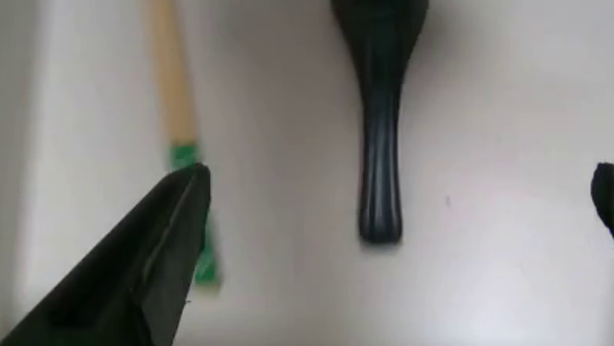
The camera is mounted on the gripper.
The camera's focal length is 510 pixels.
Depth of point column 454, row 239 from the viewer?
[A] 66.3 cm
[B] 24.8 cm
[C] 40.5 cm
[B]
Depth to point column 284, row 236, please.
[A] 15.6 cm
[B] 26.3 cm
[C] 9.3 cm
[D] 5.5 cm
[B]
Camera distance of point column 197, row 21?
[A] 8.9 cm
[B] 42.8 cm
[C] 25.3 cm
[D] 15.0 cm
[C]
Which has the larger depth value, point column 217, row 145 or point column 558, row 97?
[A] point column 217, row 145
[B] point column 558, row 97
[A]
